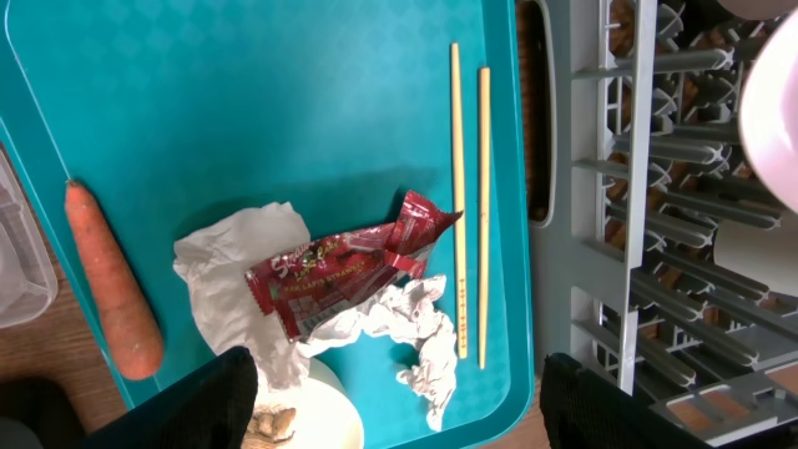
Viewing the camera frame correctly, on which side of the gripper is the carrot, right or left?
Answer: left
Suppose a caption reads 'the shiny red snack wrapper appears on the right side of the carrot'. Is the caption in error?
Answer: no
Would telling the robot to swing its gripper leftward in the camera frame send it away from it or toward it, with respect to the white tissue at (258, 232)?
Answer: toward it
